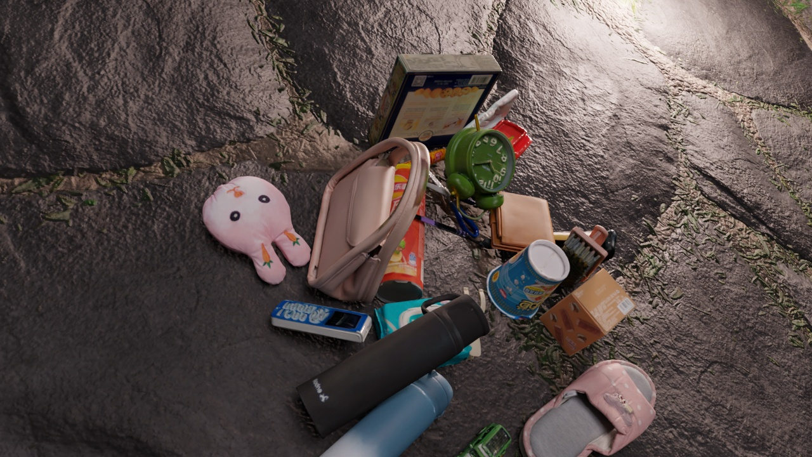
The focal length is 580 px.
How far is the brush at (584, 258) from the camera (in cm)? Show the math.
Opposite edges: (575, 226), (575, 288)
Actual span across the view ≈ 9.9 cm
Span in the image = 288 - 226 = 62 px
Depth = focal length · actual span / span in the image = 580 · 9.9 / 62 = 92.6 cm
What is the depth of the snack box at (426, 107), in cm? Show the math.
Opposite edges: (369, 142), (498, 63)
Actual span across the view ≈ 25.3 cm
Span in the image = √((498 - 369)² + (142 - 63)²) = 151 px
Depth = focal length · actual span / span in the image = 580 · 25.3 / 151 = 97.2 cm
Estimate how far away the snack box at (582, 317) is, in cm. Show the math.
Opposite edges: (555, 339), (622, 287)
Actual span across the view ≈ 13.1 cm
Span in the image = √((622 - 555)² + (339 - 287)²) = 85 px
Depth = focal length · actual span / span in the image = 580 · 13.1 / 85 = 89.4 cm
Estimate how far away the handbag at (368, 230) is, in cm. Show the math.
Opposite edges: (402, 137), (324, 293)
Actual span across the view ≈ 23.2 cm
Span in the image = √((402 - 324)² + (293 - 137)²) = 174 px
Depth = focal length · actual span / span in the image = 580 · 23.2 / 174 = 77.3 cm
